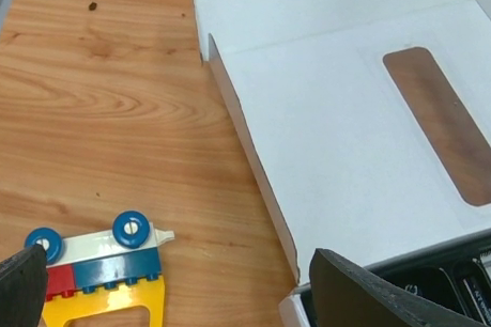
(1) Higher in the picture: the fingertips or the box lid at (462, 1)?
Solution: the box lid at (462, 1)
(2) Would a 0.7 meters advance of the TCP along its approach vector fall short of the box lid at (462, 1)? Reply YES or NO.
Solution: NO
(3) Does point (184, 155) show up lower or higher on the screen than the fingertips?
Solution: higher
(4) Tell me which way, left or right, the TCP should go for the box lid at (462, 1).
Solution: right
